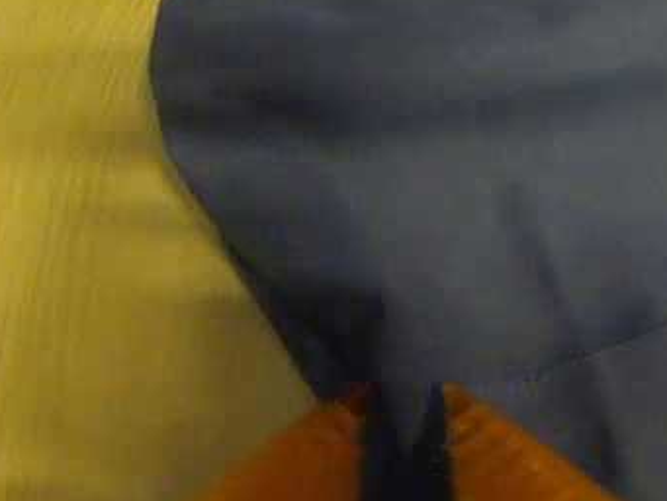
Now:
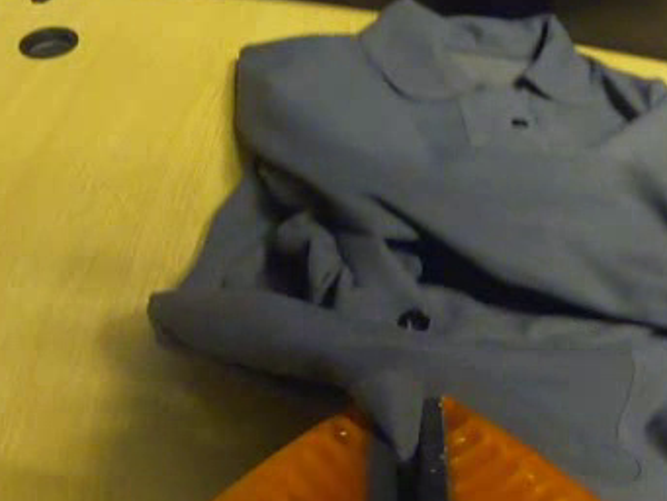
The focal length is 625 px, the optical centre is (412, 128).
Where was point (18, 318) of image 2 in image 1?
[17, 11]
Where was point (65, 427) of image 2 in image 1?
[51, 106]
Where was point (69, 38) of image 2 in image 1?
out of view
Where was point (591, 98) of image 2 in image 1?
out of view
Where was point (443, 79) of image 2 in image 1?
out of view
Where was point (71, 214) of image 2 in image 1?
out of view
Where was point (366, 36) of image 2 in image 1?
out of view
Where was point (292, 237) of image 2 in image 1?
out of view
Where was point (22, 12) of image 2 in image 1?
out of view
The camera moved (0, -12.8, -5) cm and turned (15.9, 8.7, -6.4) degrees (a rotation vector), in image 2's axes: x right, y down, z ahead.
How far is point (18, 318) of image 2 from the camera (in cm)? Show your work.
Same point in image 1: (17, 11)
Lens distortion: too large to triangulate
Depth ≈ 26.3 cm
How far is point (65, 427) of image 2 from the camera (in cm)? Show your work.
Same point in image 1: (51, 106)
Lens distortion: too large to triangulate
Depth ≈ 22.3 cm
